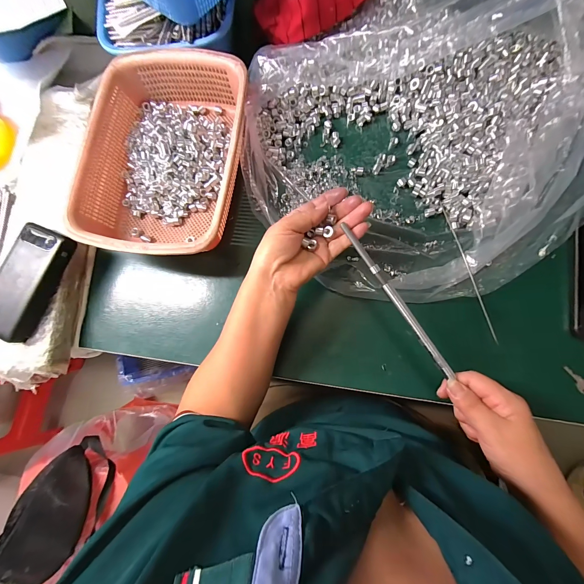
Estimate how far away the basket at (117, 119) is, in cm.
39.1
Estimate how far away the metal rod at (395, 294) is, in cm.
31.3
